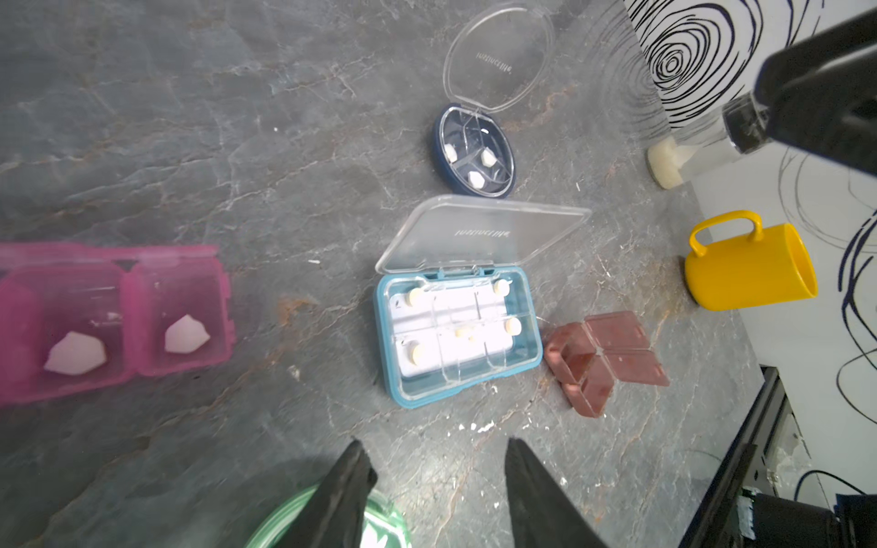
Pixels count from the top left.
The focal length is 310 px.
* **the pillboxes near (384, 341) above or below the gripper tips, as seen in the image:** above
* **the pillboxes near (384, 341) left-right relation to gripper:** left
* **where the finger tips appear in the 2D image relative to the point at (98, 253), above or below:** below
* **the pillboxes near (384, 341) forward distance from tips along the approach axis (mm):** 62
